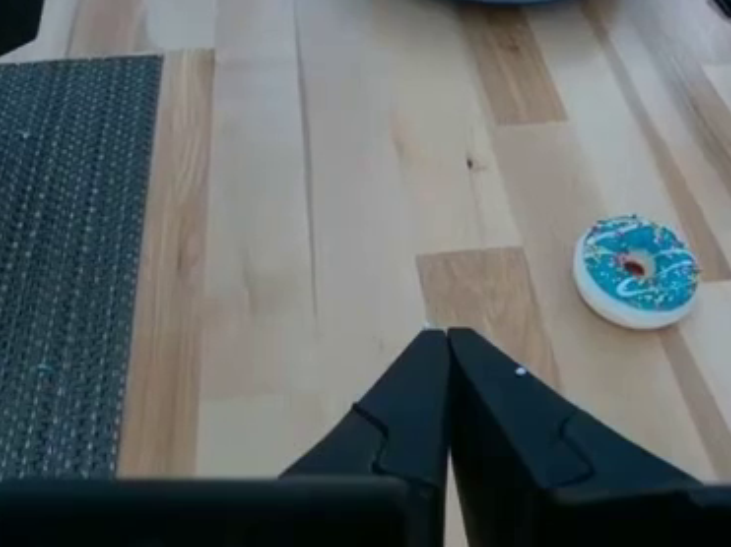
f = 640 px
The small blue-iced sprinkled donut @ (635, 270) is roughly 5 cm across.
